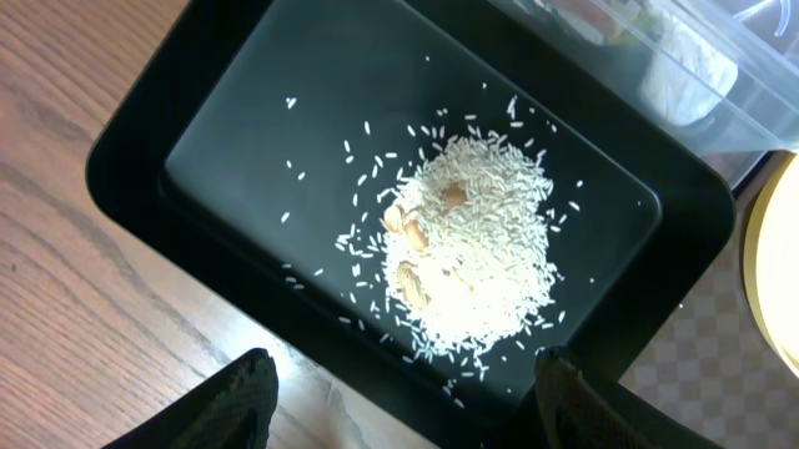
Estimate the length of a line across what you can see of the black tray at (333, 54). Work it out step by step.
Physical span ~ 26.8 cm
Edges: (177, 25), (639, 349)
Span in the image = sqrt((639 - 177)**2 + (349 - 25)**2) = 564 px
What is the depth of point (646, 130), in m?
0.191
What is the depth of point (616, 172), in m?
0.227
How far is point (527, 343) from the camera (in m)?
0.234
